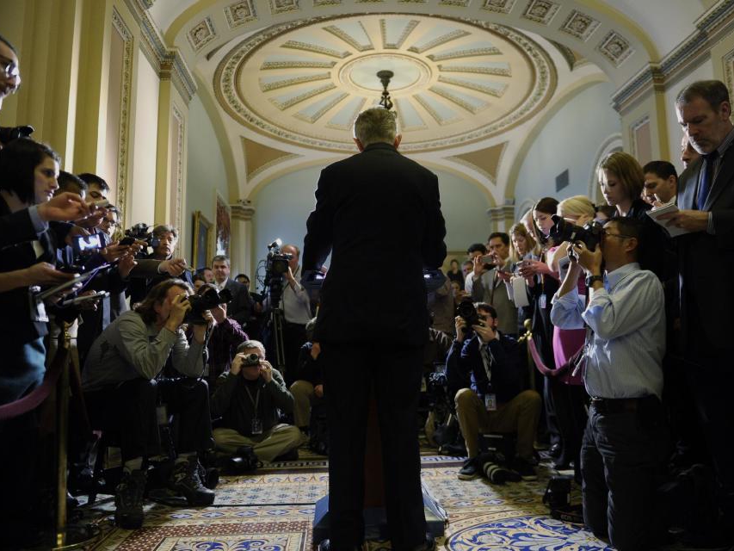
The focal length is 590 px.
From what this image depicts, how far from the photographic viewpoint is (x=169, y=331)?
106 inches

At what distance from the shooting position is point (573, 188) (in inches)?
378

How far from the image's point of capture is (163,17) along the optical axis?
5.81 meters

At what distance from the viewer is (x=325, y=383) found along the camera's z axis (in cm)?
180

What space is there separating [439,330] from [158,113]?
140 inches

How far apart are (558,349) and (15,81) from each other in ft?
8.79

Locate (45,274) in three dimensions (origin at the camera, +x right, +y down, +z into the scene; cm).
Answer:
(-103, 0, 191)

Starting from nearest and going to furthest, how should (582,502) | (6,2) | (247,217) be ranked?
1. (582,502)
2. (6,2)
3. (247,217)

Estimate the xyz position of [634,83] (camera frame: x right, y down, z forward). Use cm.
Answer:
(305, -218, 661)

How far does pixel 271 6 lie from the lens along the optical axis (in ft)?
21.7

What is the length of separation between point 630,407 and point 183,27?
5732mm

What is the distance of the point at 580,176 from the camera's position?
9.38 m

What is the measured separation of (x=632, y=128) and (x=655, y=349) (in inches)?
219

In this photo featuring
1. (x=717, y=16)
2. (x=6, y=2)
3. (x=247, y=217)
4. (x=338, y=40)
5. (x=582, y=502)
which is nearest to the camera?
(x=582, y=502)

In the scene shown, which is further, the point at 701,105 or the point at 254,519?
the point at 254,519

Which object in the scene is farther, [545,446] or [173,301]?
[545,446]

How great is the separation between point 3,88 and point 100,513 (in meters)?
1.79

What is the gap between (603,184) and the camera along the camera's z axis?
267 cm

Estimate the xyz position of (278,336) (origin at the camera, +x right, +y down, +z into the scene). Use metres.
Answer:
(-0.74, 0.51, 4.91)

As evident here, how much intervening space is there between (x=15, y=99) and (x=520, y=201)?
10.2 meters

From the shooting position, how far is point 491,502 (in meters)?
2.74

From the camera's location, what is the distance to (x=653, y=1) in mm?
5938

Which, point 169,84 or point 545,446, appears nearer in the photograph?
point 545,446
